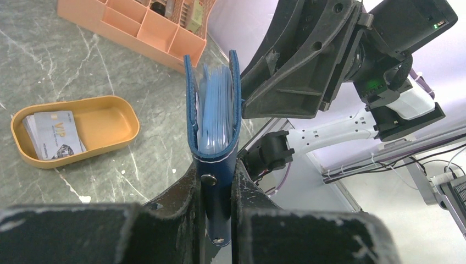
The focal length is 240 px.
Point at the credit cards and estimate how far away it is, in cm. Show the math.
Location: (55, 132)
Opposite edges: (45, 111), (62, 157)
Apparent size = √((62 - 45)² + (157 - 111)²) = 49 px
Actual size ≈ 8.6 cm
Depth = focal length × actual size / apparent size = 240 × 8.6 / 49 = 42.1 cm
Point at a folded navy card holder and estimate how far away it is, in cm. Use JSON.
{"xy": [214, 110], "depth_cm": 9.7}
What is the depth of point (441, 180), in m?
0.54
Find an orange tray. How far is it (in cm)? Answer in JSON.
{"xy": [110, 121], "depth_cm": 48.5}
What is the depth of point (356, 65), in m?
0.25
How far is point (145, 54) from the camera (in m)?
0.61
